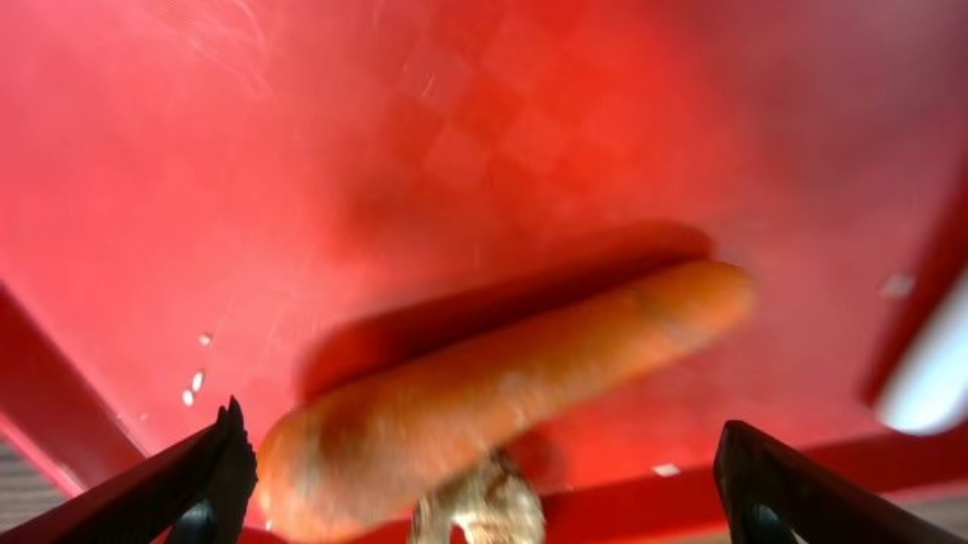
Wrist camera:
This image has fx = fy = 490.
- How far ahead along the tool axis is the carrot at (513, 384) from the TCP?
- 18 mm
